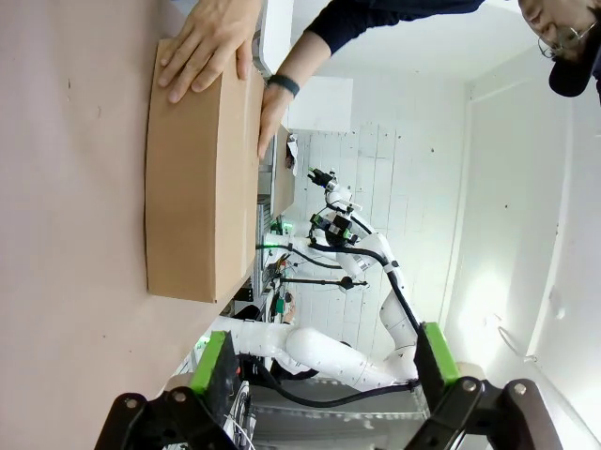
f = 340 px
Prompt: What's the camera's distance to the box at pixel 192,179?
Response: The z-distance from the camera to the box at pixel 192,179 is 15.9 inches.

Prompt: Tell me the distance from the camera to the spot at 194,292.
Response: The spot at 194,292 appears at a camera distance of 16.9 inches.

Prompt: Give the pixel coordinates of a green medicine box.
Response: I don't see a green medicine box.

